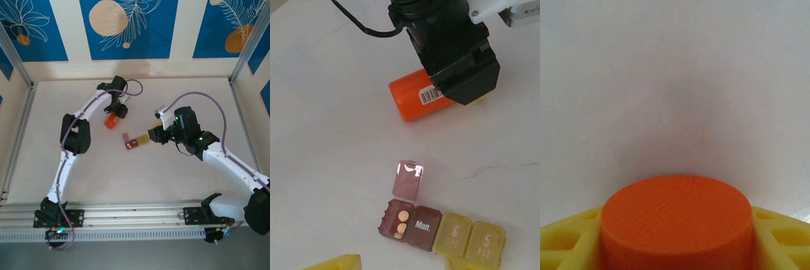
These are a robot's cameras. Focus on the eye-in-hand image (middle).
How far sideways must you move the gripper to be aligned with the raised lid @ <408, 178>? right 7 mm
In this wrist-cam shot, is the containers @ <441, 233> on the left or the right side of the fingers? right
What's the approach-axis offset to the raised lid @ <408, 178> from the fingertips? around 188 mm
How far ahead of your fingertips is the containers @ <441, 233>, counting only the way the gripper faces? around 141 mm
